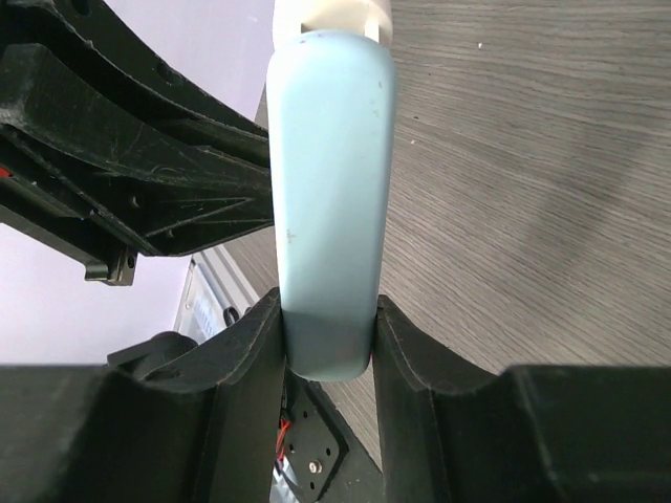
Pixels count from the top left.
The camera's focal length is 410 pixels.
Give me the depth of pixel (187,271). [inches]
25.4 inches
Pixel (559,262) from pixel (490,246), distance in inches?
1.6 inches
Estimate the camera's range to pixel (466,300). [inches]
9.8 inches
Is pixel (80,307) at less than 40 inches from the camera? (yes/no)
yes
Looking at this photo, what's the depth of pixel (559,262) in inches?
8.1 inches
